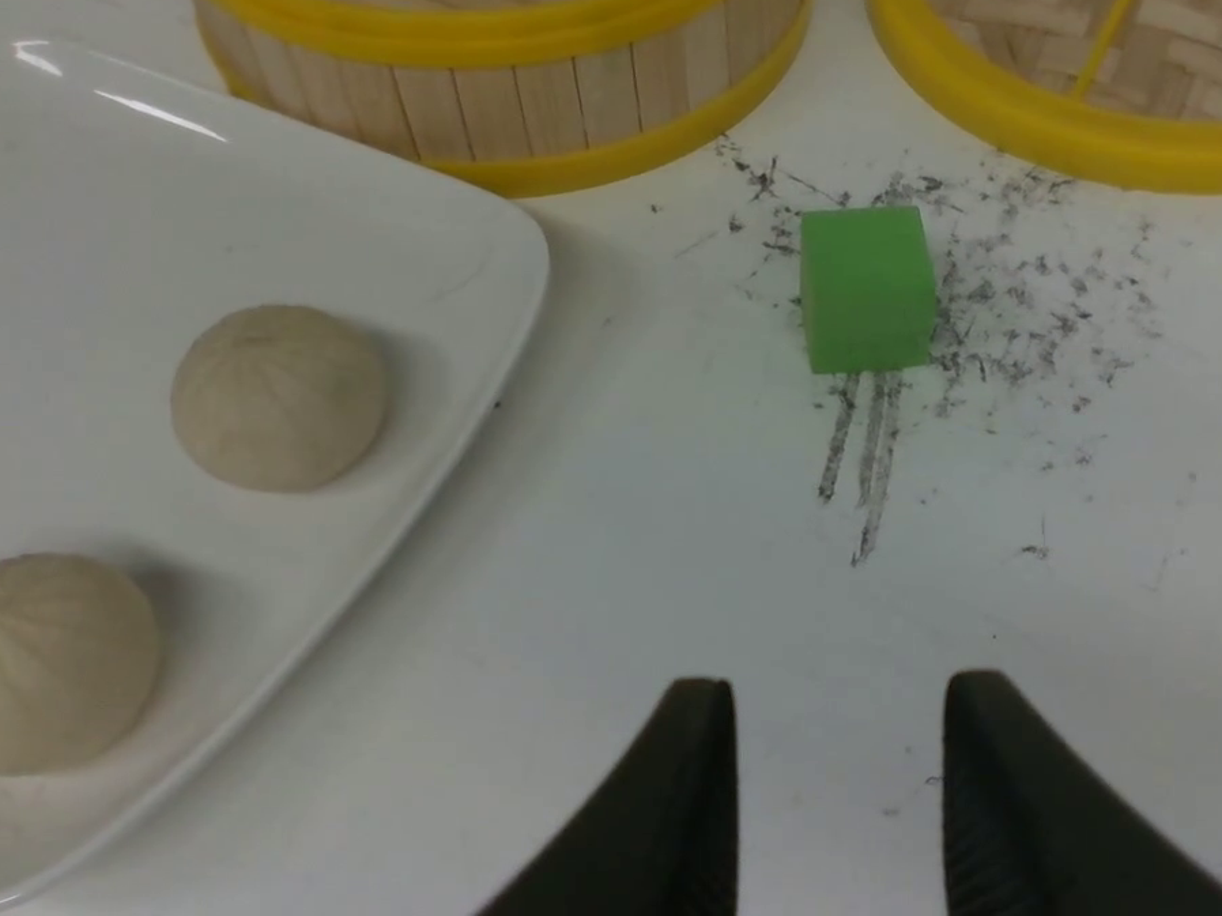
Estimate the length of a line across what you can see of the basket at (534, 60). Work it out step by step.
Physical size ≈ 19.1 cm
Opposite edges: (217, 66), (788, 66)
Apparent size = 788 - 217 = 571 px
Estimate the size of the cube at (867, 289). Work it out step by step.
Physical size ≈ 4.7 cm
Opposite edges: (862, 208), (873, 371)
Apparent size = √((873 - 862)² + (371 - 208)²) = 163 px
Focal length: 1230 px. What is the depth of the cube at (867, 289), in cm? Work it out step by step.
Distance from the camera = focal length × physical size / apparent size = 1230 × 4.7 / 163 = 35.5 cm
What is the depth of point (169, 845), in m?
0.285
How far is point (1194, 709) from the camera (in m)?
0.304
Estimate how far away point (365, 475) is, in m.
0.334
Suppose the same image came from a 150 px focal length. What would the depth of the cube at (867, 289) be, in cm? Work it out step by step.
Distance from the camera = focal length × physical size / apparent size = 150 × 4.7 / 163 = 4.3 cm
